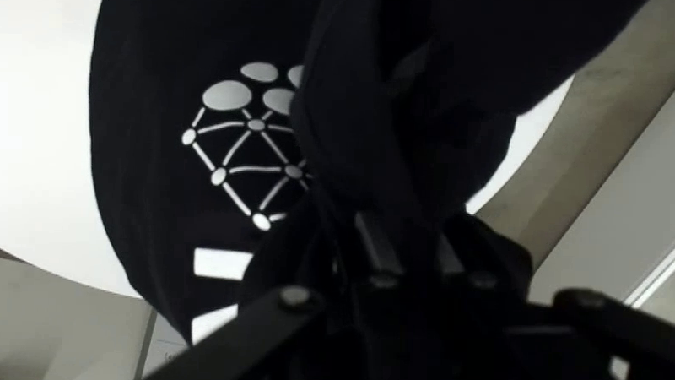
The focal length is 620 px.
Input: Which is nearer to us in this shot, pixel (437, 250) or pixel (13, 196)?
Output: That's pixel (437, 250).
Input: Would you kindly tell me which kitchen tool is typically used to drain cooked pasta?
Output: A colander
Input: From this vantage point, how far off is the black shirt at (355, 98), in millimeters?
Output: I'd say 173 mm.
Input: Estimate depth: pixel (624, 223). I need it in millimeters.
Output: 1633 mm or so.
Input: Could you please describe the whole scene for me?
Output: A dark gripper is in front of a piece of black fabric with a white printed design, which fills much of the view. Behind the fabric is a bright white surface with a curved edge, with grey and beige areas around it.
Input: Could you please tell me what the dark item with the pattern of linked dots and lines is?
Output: It is a piece of black fabric, which looks like a garment such as a shirt.
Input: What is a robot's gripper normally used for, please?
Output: Grasping and holding objects
